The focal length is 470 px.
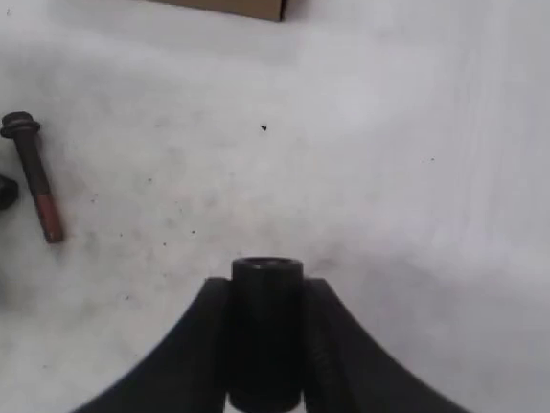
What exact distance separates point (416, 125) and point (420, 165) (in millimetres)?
25

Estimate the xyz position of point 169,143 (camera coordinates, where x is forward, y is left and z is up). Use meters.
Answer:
(0.275, 0.063, 0.037)

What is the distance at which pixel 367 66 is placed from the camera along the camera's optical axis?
290mm

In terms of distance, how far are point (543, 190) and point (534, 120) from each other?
0.044 metres

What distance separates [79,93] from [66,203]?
0.068m

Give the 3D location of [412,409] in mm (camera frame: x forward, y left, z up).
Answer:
(67, -19, -28)

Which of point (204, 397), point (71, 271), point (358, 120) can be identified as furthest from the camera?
point (358, 120)

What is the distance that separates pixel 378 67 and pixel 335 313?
227 millimetres

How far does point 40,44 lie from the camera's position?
0.939 feet

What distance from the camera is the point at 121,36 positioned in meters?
0.289

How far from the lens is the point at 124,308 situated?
0.255 meters

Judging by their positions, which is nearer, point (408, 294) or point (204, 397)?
point (204, 397)

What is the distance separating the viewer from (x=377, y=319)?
10.17 inches

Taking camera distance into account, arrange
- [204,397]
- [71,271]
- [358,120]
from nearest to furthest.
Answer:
1. [204,397]
2. [71,271]
3. [358,120]

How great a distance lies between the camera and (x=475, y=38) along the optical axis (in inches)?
11.68

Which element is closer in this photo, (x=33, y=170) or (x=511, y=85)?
(x=33, y=170)

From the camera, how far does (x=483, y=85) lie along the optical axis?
0.290 meters

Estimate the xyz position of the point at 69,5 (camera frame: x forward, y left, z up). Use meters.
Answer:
(0.293, 0.130, 0.128)

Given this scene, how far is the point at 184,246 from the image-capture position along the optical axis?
263 millimetres

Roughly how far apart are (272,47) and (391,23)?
0.256ft

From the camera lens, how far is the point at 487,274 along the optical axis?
265 millimetres

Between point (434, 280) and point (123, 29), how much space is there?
23.9 cm
